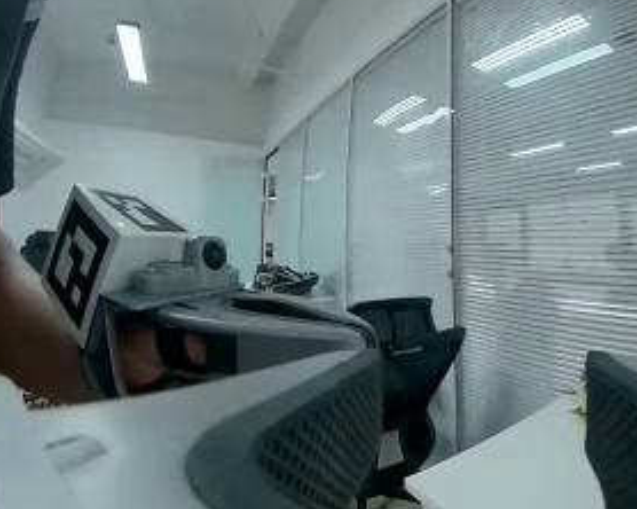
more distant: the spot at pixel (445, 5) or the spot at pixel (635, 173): spot at pixel (445, 5)
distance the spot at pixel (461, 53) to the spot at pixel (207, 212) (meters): 5.0
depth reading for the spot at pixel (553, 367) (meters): 1.0
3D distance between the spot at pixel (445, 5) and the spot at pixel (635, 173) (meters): 1.4
